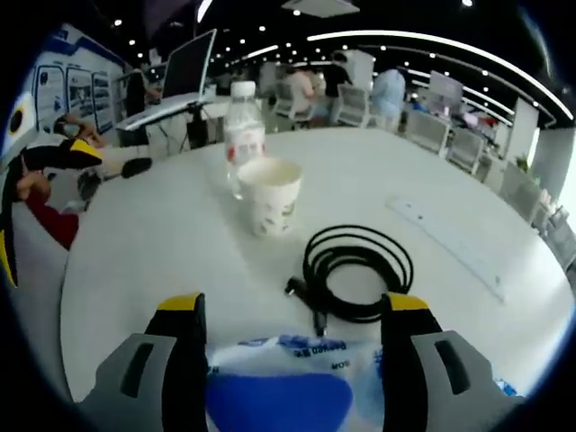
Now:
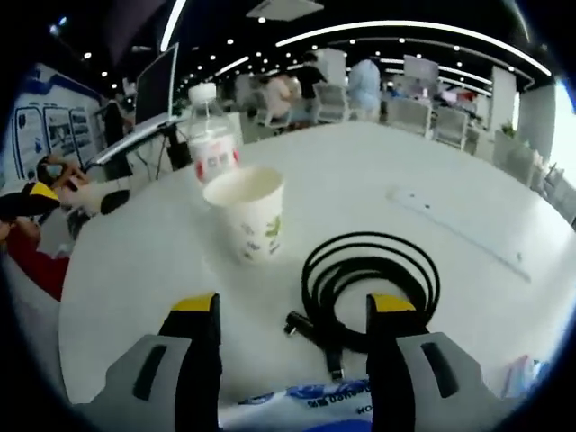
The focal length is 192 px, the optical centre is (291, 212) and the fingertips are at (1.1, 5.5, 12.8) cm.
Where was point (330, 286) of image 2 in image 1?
[325, 263]
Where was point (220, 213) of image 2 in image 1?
[248, 191]
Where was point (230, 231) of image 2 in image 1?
[254, 207]
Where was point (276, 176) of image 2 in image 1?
[297, 169]
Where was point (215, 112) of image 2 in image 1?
[251, 107]
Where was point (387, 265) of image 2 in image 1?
[374, 256]
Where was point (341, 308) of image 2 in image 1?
[332, 281]
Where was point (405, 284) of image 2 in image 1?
[386, 275]
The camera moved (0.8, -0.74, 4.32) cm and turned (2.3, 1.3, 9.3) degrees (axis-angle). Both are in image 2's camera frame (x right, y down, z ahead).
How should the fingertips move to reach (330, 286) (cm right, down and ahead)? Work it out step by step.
Same point in image 1: (325, 263)
Lens distortion: too large to triangulate
Depth by eye ≈ 14.3 cm
Right of the camera ≈ 3.1 cm
Down from the camera ≈ 5.9 cm
From the fingertips = (right, down, depth) − fingertips = (3.1, 5.9, 14.3) − (1.1, 5.5, 12.8) = (2.0, 0.4, 1.5) cm
Would the fingertips close on that exact spot? no
